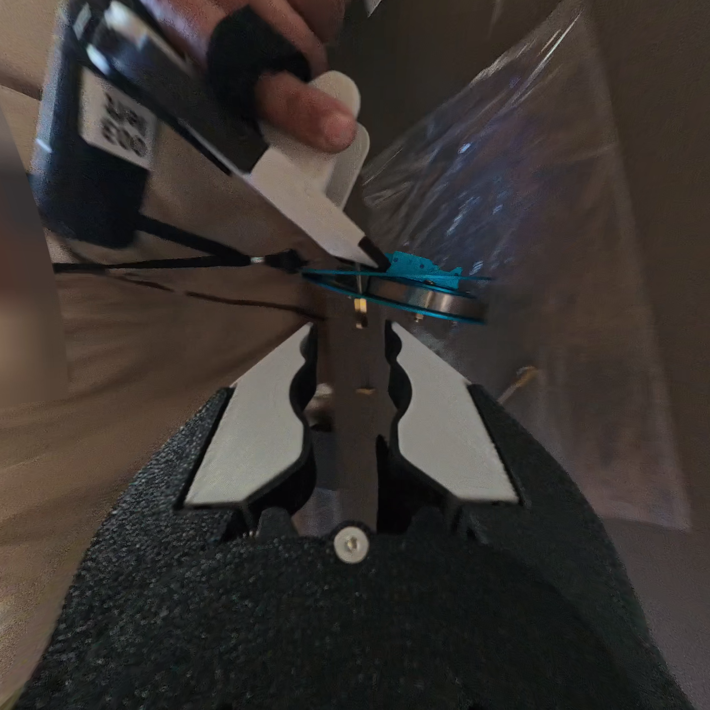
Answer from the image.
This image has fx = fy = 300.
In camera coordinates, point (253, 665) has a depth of 3.9 centimeters.
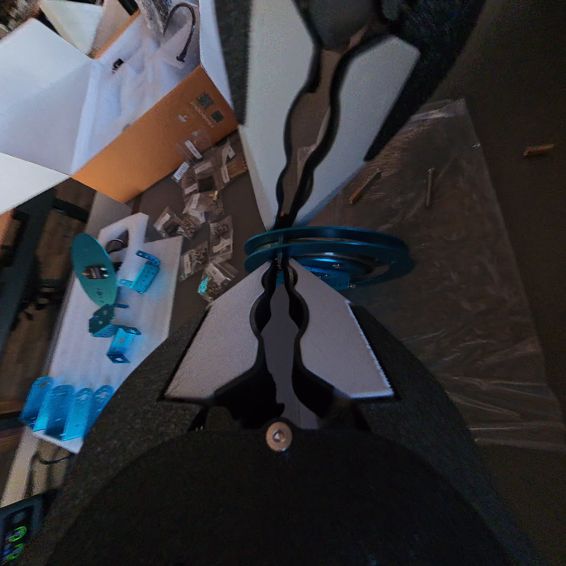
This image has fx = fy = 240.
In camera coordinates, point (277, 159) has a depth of 11.4 centimeters.
